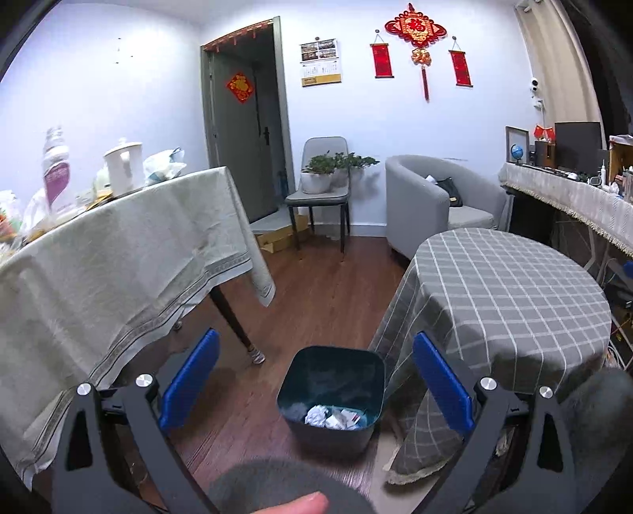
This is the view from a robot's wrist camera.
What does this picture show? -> A living room with cloth-covered tables, an armchair, a chair holding a potted plant and a waste bin on a wooden floor, with black and blue grippers in the foreground.
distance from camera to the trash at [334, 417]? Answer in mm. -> Maybe 635 millimetres.
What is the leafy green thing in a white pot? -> A potted plant
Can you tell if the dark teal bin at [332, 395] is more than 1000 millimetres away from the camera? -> Nope.
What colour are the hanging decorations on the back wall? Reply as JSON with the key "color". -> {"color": "red"}
